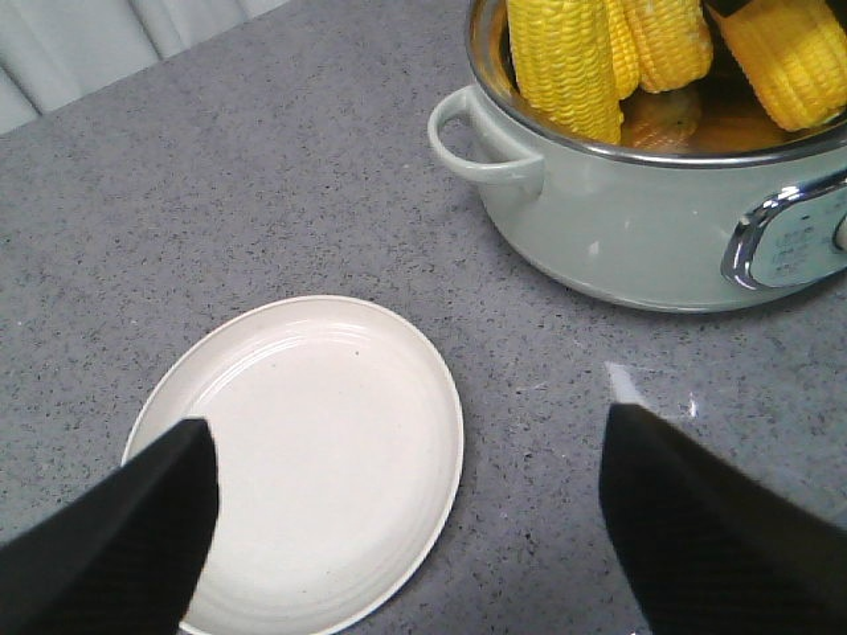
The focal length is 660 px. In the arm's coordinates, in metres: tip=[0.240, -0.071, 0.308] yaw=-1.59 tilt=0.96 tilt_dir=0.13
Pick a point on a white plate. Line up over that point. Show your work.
White plate: pixel (327, 400)
Where the gripper would land: (500, 616)
Offset right in the picture ≈ -0.093 m
Offset up in the picture ≈ 0.118 m
Picture right, in the arm's axes = (cos(yaw), sin(yaw)) = (cos(-1.59), sin(-1.59)) = (-0.019, -1.000)
Picture up, in the arm's axes = (-sin(yaw), cos(yaw)) = (1.000, -0.019)
Move = offset right · picture right + offset up · picture up = -0.093 · (-0.019, -1.000) + 0.118 · (1.000, -0.019) = (0.120, 0.091) m
Target = tip + move = (0.240, -0.071) + (0.120, 0.091) = (0.360, 0.020) m
Length of the move = √(0.120² + 0.091²) = 0.151 m
Lined up before the move (within 0.02 m)? 0.151 ≥ 0.02, so no
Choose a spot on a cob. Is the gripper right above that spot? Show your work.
Cob: pixel (668, 29)
Where the gripper would land: (500, 616)
Offset right in the picture ≈ 0.124 m
Offset up in the picture ≈ 0.286 m
Picture right, in the arm's axes = (cos(yaw), sin(yaw)) = (cos(-1.59), sin(-1.59)) = (-0.019, -1.000)
Picture up, in the arm's axes = (-sin(yaw), cos(yaw)) = (1.000, -0.019)
Move = offset right · picture right + offset up · picture up = 0.124 · (-0.019, -1.000) + 0.286 · (1.000, -0.019) = (0.284, -0.129) m
Target = tip + move = (0.240, -0.071) + (0.284, -0.129) = (0.524, -0.200) m
Length of the move = √(0.284² + (-0.129)²) = 0.312 m
Lined up (within 0.02 m)? 0.312 ≥ 0.02, so no
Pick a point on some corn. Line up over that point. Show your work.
Corn: pixel (560, 36)
Where the gripper would land: (500, 616)
Offset right in the picture ≈ 0.055 m
Offset up in the picture ≈ 0.217 m
Picture right, in the arm's axes = (cos(yaw), sin(yaw)) = (cos(-1.59), sin(-1.59)) = (-0.019, -1.000)
Picture up, in the arm's axes = (-sin(yaw), cos(yaw)) = (1.000, -0.019)
Move = offset right · picture right + offset up · picture up = 0.055 · (-0.019, -1.000) + 0.217 · (1.000, -0.019) = (0.216, -0.059) m
Target = tip + move = (0.240, -0.071) + (0.216, -0.059) = (0.456, -0.130) m
Length of the move = √(0.216² + (-0.059)²) = 0.224 m
Lined up before the move (within 0.02 m)? 0.224 ≥ 0.02, so no
